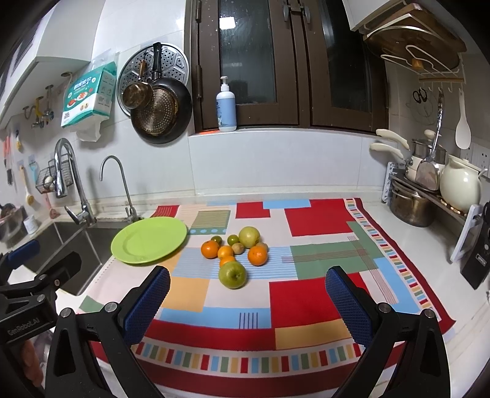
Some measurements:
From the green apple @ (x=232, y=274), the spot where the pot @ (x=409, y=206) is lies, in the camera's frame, 55.1 centimetres right, 12.2 centimetres up and 13.9 centimetres forward.
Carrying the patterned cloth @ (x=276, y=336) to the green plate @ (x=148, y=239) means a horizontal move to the left in the frame.
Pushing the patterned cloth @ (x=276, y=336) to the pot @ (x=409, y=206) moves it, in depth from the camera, farther
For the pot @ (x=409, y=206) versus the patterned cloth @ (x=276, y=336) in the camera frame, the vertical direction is up.
